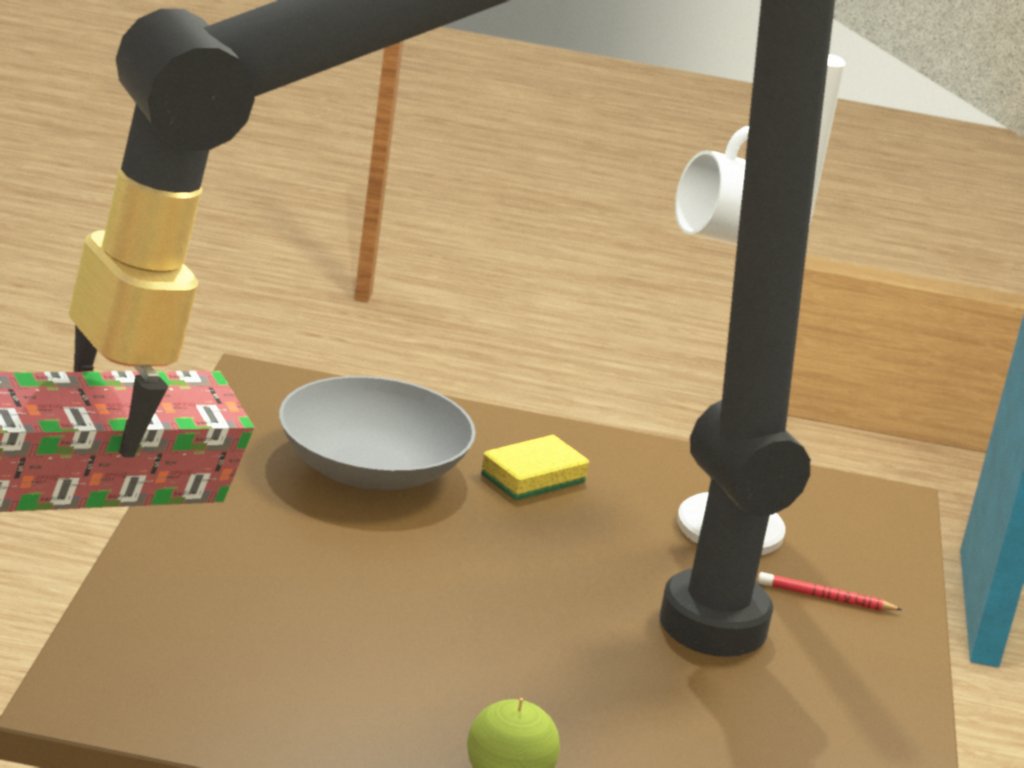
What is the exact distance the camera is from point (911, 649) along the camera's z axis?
1915mm

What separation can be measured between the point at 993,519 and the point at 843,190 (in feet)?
6.735

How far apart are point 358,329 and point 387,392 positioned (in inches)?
94.36

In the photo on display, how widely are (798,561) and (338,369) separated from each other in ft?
7.875

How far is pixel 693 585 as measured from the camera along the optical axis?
73.58 inches

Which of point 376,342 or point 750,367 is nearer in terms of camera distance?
point 750,367

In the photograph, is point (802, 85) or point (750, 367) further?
point (750, 367)

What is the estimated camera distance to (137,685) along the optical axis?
1.708 meters

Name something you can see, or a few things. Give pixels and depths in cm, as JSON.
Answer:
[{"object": "bowl", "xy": [376, 431], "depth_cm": 211.4}]

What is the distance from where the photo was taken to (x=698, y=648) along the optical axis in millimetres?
1857

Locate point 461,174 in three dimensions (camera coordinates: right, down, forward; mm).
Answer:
(-123, -510, 5369)

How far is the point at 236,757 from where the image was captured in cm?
164.5

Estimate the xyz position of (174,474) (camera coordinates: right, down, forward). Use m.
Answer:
(-0.241, 0.064, 1.573)

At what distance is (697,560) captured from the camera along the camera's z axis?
6.105ft

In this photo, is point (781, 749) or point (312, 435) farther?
point (312, 435)

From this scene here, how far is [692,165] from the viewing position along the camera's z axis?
6.578 feet

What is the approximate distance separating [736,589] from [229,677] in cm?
43.1

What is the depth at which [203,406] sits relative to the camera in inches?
62.10
